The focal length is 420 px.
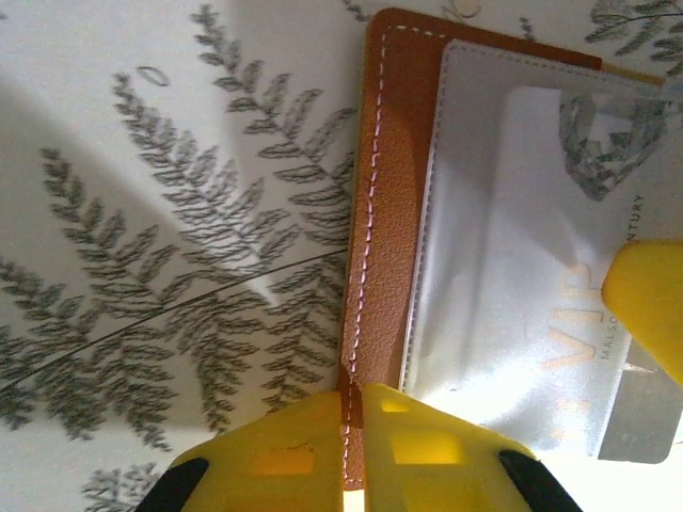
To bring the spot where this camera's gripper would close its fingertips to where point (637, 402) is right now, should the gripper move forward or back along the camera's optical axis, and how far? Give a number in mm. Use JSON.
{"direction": "forward", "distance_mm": 19}

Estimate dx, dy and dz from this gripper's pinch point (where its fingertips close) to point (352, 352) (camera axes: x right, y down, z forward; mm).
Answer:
(0, -13, -2)

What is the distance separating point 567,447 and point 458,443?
68 millimetres

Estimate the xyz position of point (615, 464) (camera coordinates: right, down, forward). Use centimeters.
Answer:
(8.0, 6.1, 12.1)

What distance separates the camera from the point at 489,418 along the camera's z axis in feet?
0.347

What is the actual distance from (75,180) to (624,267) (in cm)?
11.6

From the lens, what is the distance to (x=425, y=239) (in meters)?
0.091

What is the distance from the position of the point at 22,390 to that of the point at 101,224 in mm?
34

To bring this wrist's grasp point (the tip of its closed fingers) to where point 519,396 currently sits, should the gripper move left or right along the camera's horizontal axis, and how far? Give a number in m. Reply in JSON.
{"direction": "right", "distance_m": 0.043}

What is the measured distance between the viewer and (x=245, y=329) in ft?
0.285

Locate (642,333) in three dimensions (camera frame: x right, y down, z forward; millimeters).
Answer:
(62, 16, 86)

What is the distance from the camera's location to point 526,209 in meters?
0.096

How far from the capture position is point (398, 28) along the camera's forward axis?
83mm

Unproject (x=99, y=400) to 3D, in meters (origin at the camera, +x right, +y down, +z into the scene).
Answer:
(-0.048, 0.028, 0.080)

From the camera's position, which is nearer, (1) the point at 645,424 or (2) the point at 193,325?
(2) the point at 193,325

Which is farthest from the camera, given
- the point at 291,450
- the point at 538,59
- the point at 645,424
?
the point at 645,424

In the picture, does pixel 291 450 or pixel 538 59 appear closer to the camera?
pixel 291 450

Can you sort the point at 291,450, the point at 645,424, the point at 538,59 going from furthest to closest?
the point at 645,424 > the point at 538,59 > the point at 291,450

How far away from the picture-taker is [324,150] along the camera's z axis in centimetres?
8.7

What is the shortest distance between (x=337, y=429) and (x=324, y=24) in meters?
0.078

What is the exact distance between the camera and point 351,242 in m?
0.089

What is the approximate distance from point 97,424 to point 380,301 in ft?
0.202

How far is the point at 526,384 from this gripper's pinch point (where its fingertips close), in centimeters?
4.6

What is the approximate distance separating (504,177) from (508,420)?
0.204ft

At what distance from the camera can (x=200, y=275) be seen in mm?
83

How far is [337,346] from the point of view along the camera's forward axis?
0.093 m

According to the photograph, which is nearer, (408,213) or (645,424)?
(408,213)
